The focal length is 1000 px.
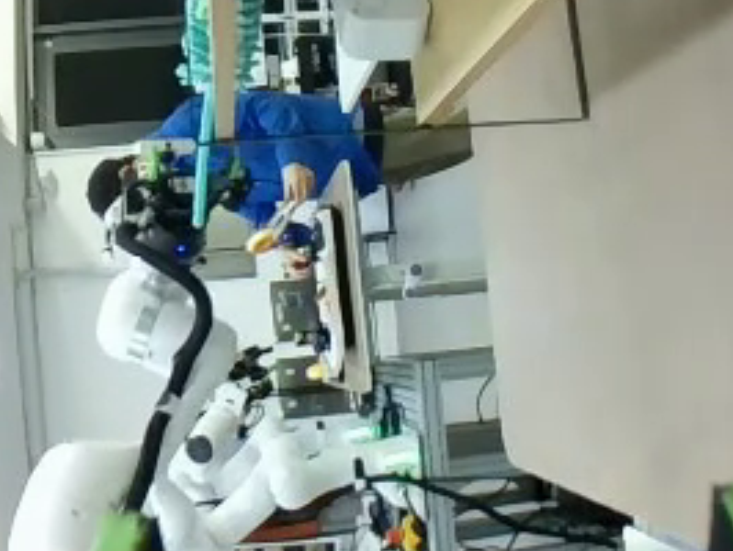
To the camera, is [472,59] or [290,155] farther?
[290,155]

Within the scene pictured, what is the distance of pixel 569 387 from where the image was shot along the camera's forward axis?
100.9cm

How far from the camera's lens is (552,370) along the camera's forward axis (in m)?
1.06

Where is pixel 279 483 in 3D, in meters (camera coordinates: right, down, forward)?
(-0.202, 0.484, 2.264)

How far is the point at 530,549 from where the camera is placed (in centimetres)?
243.4

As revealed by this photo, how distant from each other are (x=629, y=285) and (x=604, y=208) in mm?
79

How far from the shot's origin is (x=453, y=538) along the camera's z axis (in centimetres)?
234.2

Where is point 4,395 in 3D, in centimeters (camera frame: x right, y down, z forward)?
(-201.2, 67.3, 522.7)

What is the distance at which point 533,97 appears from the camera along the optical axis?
40.78 inches

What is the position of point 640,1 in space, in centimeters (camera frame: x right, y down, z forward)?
(21.8, -21.8, 74.7)

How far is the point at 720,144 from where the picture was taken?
649 mm

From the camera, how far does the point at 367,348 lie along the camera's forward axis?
2.37 meters

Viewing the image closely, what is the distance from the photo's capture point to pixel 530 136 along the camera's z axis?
1.06m

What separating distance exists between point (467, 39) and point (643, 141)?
7.39 inches

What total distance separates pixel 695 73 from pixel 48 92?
5.76m

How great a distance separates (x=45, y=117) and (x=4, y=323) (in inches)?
54.42

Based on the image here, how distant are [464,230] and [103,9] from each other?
10.907 ft

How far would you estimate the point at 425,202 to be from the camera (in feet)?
11.76

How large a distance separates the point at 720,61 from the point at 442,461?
6.099 feet
